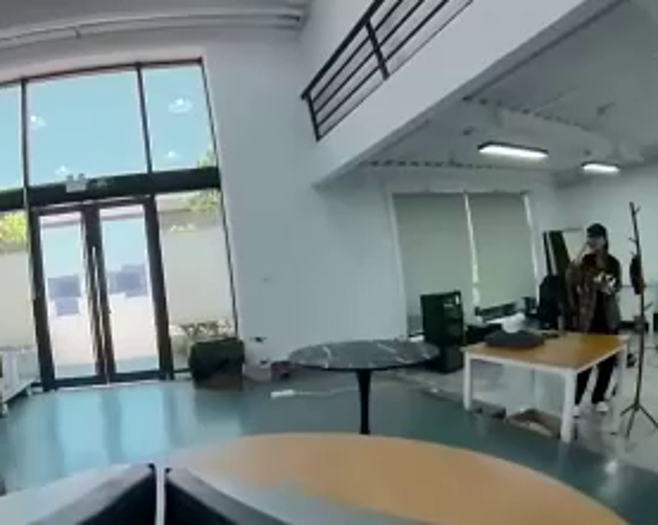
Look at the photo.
Q1. what is distance of pixel 157,348 to the camera
Use centimetres.
A1. 389

Q2. For the log: distance between pixel 362,22 and pixel 210,419? Use centimetres.
A2. 400

Q3. What's the camera depth reading for pixel 362,22? Use centimetres.
A3. 348

Q4. Let me check the distance from pixel 53,65 to pixel 108,34. Use centimetres.
A4. 85

Q5. Please estimate how far pixel 233,255 lies from pixel 191,317. Use centimetres.
A5. 93

